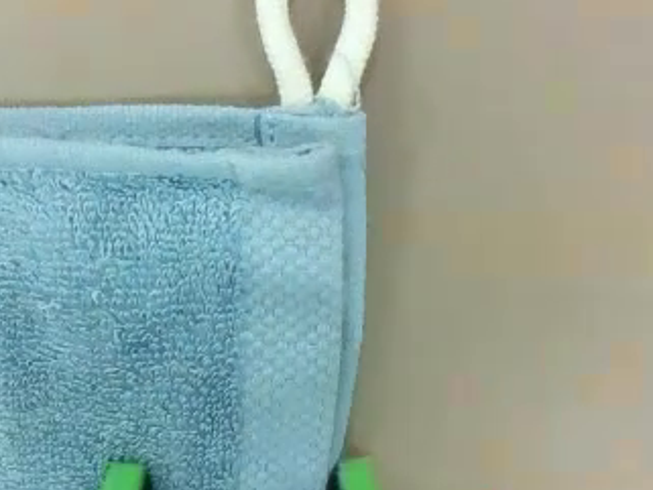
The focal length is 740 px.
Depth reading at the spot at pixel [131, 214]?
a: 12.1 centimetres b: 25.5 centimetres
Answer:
a
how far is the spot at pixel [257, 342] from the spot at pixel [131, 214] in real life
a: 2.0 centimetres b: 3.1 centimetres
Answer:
b
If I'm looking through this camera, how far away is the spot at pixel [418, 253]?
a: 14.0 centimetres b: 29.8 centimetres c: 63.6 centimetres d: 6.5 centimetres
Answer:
a
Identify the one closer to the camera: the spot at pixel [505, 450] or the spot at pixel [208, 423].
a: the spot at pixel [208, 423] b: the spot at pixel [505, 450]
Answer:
a
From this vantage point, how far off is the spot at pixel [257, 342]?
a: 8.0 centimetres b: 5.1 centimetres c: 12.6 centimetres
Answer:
c
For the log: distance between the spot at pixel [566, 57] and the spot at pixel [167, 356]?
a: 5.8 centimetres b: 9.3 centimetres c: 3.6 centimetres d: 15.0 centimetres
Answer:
b
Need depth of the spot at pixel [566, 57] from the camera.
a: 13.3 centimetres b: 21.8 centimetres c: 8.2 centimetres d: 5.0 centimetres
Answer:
a
